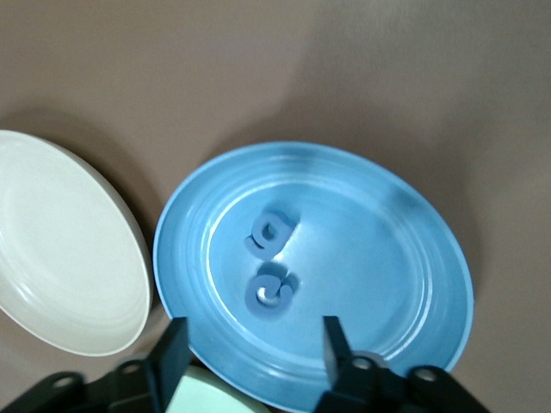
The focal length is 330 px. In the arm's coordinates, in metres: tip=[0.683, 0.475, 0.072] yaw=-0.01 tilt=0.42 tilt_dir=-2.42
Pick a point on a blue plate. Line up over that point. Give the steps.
Blue plate: at (281, 236)
Where the gripper would land: (292, 258)
Gap right in the picture ≈ -0.005 m
Gap up in the picture ≈ 0.021 m
Picture right, in the arm's axes = (cos(yaw), sin(yaw)) = (cos(-0.01), sin(-0.01)) = (1.000, -0.010)
Picture up, in the arm's axes = (-sin(yaw), cos(yaw)) = (0.010, 1.000)
Move = gap right × picture right + gap up × picture up = -0.005 × (1.000, -0.010) + 0.021 × (0.010, 1.000) = (-0.005, 0.021) m
Goal = tip + move = (0.683, 0.475) + (-0.005, 0.021) = (0.678, 0.496) m
Length of the move = √((-0.005)² + 0.021²) = 0.022 m
Already lined up (within 0.02 m)? 0.022 ≥ 0.02, so no
